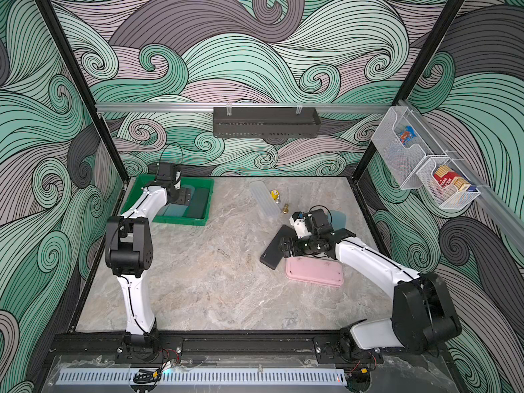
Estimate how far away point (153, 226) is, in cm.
105.5
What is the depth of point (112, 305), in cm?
83.9
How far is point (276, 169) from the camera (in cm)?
125.3
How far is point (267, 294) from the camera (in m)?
0.865
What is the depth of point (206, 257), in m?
0.957
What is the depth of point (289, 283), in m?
0.892
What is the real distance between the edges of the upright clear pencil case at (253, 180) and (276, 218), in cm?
23.1
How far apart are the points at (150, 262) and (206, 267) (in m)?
0.379
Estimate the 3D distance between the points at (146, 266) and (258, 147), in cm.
77.6
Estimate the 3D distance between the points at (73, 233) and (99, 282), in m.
0.201
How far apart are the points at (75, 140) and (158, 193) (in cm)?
45.5
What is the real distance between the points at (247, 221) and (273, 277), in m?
0.269
